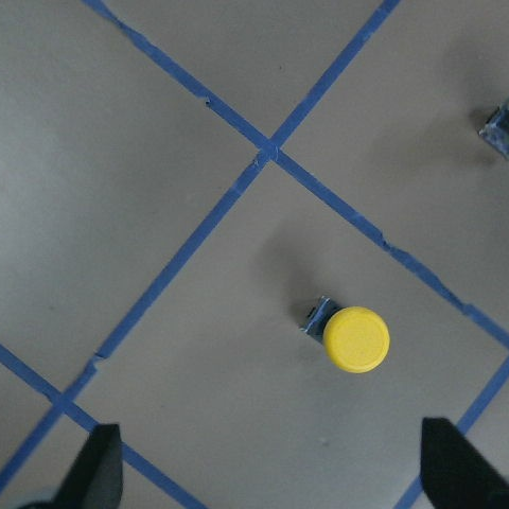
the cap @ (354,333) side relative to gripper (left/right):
right
